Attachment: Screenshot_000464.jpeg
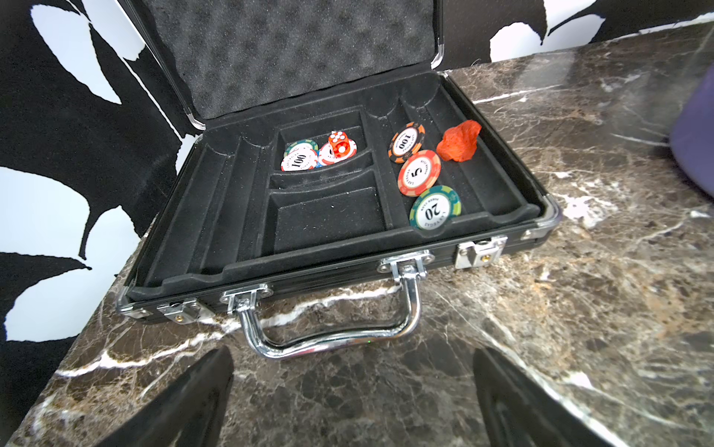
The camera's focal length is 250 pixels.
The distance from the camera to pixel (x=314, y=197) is 9.0 in.
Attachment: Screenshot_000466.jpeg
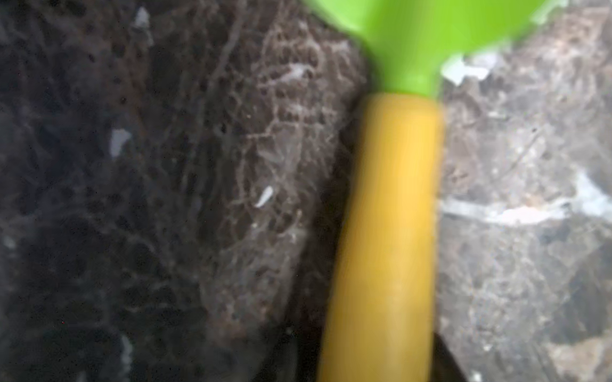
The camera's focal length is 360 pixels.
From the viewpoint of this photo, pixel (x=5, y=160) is 4.2 in away.
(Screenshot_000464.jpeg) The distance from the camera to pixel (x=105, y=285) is 10.6 in.
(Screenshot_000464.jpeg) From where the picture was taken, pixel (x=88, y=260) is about 10.1 in away.
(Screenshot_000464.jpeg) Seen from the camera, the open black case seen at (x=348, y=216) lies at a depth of 8.3 in.
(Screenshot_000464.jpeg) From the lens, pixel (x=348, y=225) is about 8.0 in away.
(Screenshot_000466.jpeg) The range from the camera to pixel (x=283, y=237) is 3.9 in.
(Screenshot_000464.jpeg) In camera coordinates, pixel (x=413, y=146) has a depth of 8.8 in.
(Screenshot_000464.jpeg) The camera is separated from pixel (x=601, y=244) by 6.5 in.
